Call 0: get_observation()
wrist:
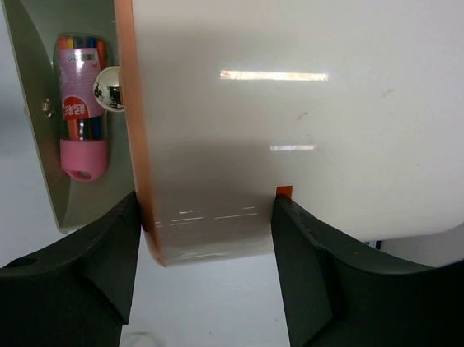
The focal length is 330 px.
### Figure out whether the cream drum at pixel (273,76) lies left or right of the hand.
right

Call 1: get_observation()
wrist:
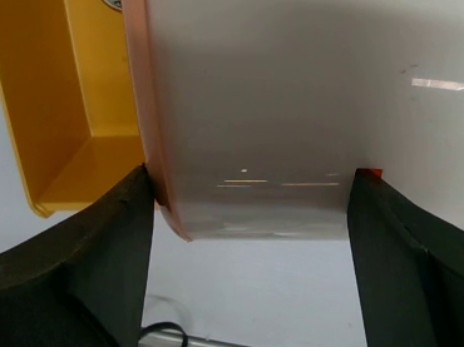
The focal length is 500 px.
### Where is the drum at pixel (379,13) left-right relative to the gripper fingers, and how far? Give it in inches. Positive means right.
+1.1

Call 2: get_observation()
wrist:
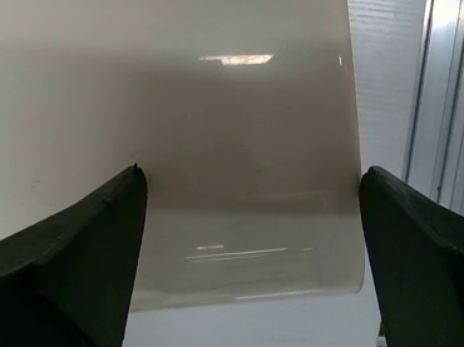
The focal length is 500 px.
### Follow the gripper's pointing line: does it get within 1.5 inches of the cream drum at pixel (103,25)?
no

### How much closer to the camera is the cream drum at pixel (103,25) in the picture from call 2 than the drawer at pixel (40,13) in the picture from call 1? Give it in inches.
3.8

